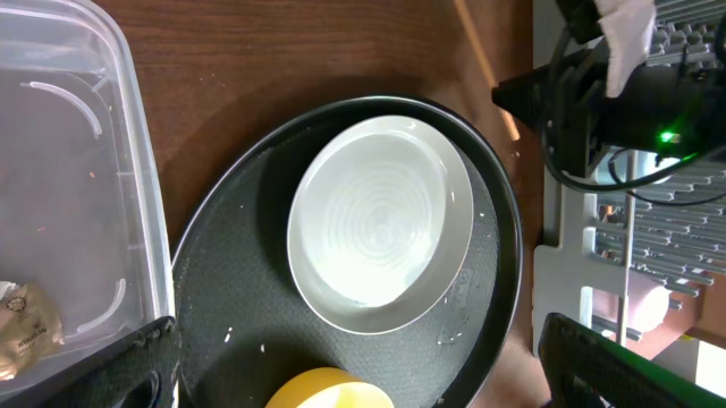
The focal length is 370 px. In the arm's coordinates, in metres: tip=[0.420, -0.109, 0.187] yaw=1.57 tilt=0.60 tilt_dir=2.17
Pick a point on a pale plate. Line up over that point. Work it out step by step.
Pale plate: pixel (380, 221)
Going straight down, the gripper lands at: (229, 219)
Gap right in the image ~ 0.128 m
Gap up in the image ~ -0.012 m
Image right, in the arm's axes = (cos(yaw), sin(yaw)) = (cos(1.57), sin(1.57)) = (0.001, 1.000)
Image up, in the arm's axes = (-sin(yaw), cos(yaw)) = (-1.000, 0.001)
Move = gap right * image right + gap up * image up = 0.128 * (0.001, 1.000) + (-0.012) * (-1.000, 0.001) = (0.012, 0.128) m
New position = tip + move = (0.420, -0.109) + (0.012, 0.128) = (0.432, 0.019) m
Length of the move = sqrt(0.012**2 + 0.128**2) = 0.129 m
Already lined up (within 0.02 m)? 0.129 >= 0.02, so no
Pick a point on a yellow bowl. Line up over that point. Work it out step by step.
Yellow bowl: pixel (330, 389)
Going straight down, the gripper lands at: (229, 219)
Gap right in the image ~ 0.060 m
Gap up in the image ~ -0.126 m
Image right, in the arm's axes = (cos(yaw), sin(yaw)) = (cos(1.57), sin(1.57)) = (0.001, 1.000)
Image up, in the arm's axes = (-sin(yaw), cos(yaw)) = (-1.000, 0.001)
Move = gap right * image right + gap up * image up = 0.060 * (0.001, 1.000) + (-0.126) * (-1.000, 0.001) = (0.126, 0.060) m
New position = tip + move = (0.420, -0.109) + (0.126, 0.060) = (0.546, -0.049) m
Length of the move = sqrt(0.126**2 + 0.060**2) = 0.140 m
Already lined up (within 0.02 m)? 0.140 >= 0.02, so no
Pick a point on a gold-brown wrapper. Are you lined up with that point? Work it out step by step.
Gold-brown wrapper: pixel (23, 330)
Going straight down, the gripper lands at: (229, 219)
Gap right in the image ~ -0.111 m
Gap up in the image ~ -0.050 m
Image right, in the arm's axes = (cos(yaw), sin(yaw)) = (cos(1.57), sin(1.57)) = (0.001, 1.000)
Image up, in the arm's axes = (-sin(yaw), cos(yaw)) = (-1.000, 0.001)
Move = gap right * image right + gap up * image up = -0.111 * (0.001, 1.000) + (-0.050) * (-1.000, 0.001) = (0.050, -0.111) m
New position = tip + move = (0.420, -0.109) + (0.050, -0.111) = (0.470, -0.220) m
Length of the move = sqrt(0.050**2 + (-0.111)**2) = 0.122 m
Lined up (within 0.02 m)? 0.122 >= 0.02, so no
